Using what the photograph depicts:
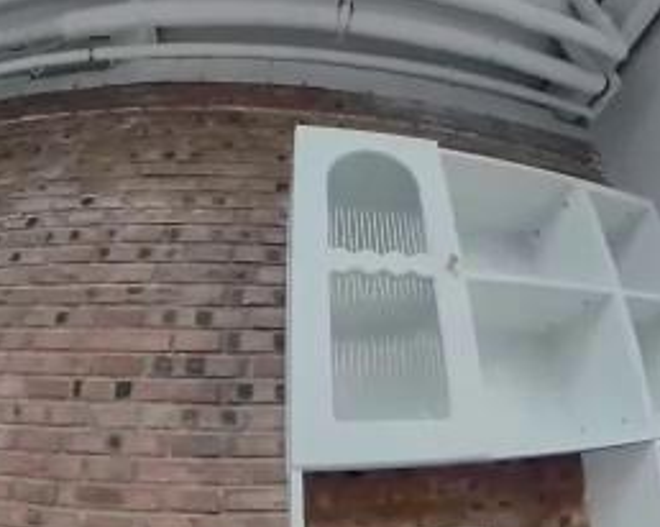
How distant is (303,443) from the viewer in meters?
0.481

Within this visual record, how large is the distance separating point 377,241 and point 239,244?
0.471m

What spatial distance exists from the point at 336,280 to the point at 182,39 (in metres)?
1.213

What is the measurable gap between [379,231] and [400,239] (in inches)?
1.52

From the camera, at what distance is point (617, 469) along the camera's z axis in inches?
25.00

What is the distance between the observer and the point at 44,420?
0.724m

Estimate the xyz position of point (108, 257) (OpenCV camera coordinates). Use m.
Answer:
(-0.577, -0.034, 0.960)

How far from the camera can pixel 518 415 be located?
0.806 metres

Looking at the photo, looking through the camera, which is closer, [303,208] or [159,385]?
[303,208]

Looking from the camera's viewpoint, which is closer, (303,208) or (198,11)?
(303,208)

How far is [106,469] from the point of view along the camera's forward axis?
0.691m

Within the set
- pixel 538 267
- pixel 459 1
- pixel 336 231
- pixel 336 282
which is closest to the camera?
pixel 336 282

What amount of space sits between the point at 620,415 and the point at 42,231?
1518 mm

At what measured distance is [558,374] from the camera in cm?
86.4

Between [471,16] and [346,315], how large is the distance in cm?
132.9

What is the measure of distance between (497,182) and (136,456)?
1.045 metres

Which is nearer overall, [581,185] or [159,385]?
[159,385]

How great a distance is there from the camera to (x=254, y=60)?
55.27 inches

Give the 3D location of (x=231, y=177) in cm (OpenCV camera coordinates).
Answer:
(-28.6, -25.5, 114.4)

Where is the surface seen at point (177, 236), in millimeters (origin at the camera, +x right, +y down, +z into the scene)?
(-402, -79, 1014)

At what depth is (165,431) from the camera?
0.752 m

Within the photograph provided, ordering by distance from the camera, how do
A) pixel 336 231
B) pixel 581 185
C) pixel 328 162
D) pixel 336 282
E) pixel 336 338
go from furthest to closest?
pixel 581 185 > pixel 328 162 > pixel 336 231 > pixel 336 282 > pixel 336 338

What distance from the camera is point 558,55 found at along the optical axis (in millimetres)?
1504
